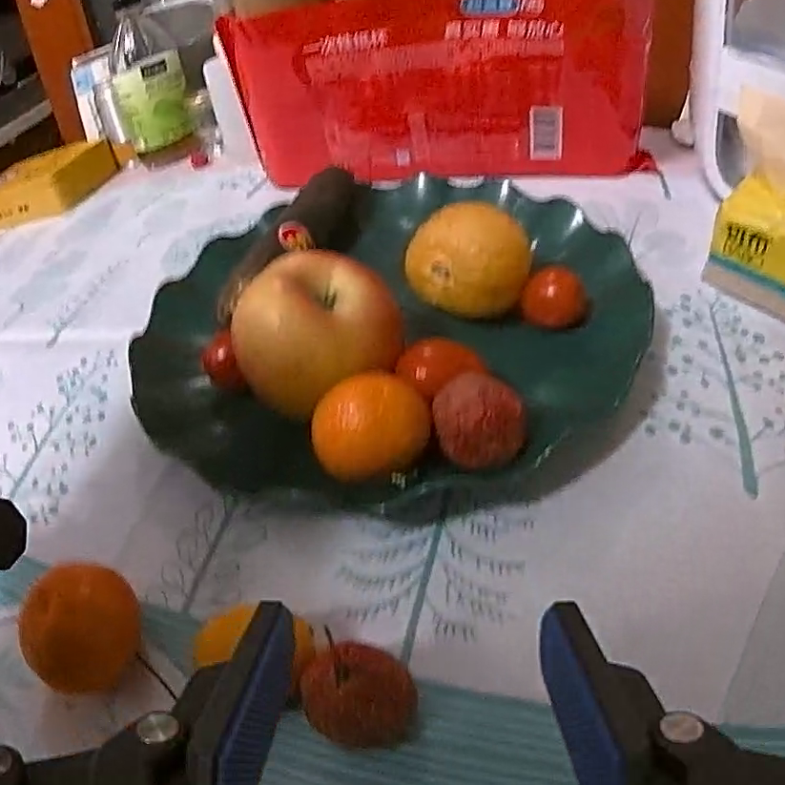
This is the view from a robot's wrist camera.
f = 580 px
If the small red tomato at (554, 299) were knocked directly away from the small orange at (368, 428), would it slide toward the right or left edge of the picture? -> Right
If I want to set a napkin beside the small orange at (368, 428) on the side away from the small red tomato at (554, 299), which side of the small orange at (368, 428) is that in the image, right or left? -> Left
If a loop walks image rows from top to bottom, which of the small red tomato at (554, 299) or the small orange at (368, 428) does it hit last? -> The small orange
